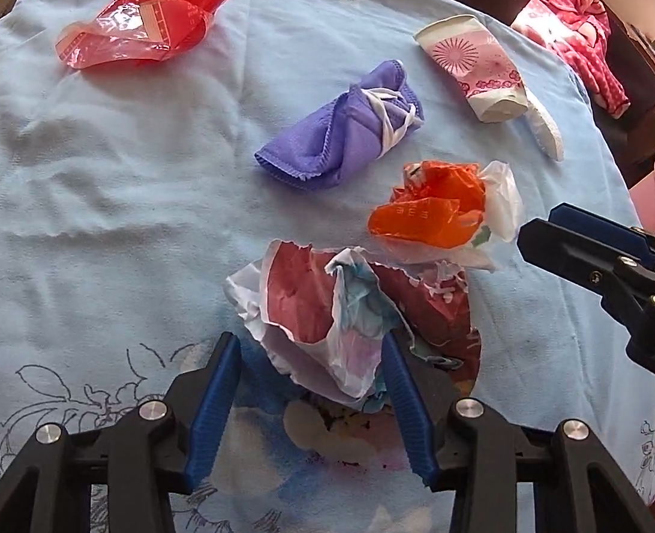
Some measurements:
Need depth of the light blue cloth seen at (47, 200) from the camera. In centimetres, please. Roughly is fine.
12 centimeters
I need to know if the point at (499, 258) is closer than 40 centimeters to the camera. Reply YES or NO.
YES
At which pixel can you see a crumpled red-and-white wrapper, and how far away, in centimetres?
(310, 319), 12 centimeters
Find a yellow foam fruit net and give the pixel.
Can't see any yellow foam fruit net
Let me know the depth of the point at (30, 392). In centimetres, please. Roughly is fine.
10 centimeters
